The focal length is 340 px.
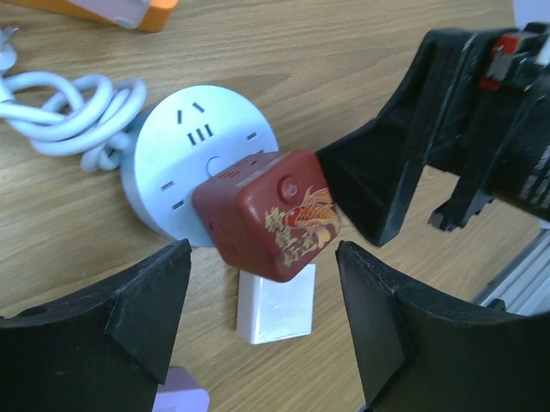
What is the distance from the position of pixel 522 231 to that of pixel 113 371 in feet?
2.001

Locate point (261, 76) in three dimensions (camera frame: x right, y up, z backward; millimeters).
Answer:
(-12, 104, -261)

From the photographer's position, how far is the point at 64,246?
19.4cm

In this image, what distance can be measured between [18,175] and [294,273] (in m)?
0.158

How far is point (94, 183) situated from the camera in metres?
0.201

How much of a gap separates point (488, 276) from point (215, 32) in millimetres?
464

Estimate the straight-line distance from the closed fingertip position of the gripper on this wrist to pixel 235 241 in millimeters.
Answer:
30

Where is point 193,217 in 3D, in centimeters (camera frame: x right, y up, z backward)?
(-5.0, -0.4, -19.9)

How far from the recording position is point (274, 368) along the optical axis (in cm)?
27.6

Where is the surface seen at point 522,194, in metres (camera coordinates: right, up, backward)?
(0.109, 0.007, -0.147)

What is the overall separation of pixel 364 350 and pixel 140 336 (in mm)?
72

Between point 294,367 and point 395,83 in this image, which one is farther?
point 395,83

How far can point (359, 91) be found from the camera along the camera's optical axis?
31.8 cm

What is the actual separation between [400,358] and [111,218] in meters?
0.186

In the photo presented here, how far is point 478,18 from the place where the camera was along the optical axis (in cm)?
42.8

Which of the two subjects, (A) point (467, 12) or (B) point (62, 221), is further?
(A) point (467, 12)

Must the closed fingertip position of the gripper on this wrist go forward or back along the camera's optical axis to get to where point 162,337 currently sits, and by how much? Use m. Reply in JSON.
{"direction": "back", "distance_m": 0.034}

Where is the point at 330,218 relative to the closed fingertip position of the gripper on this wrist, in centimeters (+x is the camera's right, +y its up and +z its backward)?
(3.5, 1.2, -3.6)

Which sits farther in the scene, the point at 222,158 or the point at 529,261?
the point at 529,261

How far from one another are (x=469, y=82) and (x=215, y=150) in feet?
0.452

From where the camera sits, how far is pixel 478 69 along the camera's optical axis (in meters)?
0.125

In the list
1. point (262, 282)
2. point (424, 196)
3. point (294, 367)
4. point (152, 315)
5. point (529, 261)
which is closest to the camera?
point (152, 315)

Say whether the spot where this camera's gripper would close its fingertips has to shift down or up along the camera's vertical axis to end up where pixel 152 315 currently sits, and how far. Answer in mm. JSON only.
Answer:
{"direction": "down", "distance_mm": 17}

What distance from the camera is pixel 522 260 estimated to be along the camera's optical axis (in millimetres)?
525

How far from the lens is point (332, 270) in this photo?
306mm

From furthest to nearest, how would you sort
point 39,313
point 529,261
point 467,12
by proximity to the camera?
point 529,261 > point 467,12 > point 39,313

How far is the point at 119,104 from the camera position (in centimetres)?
16.5
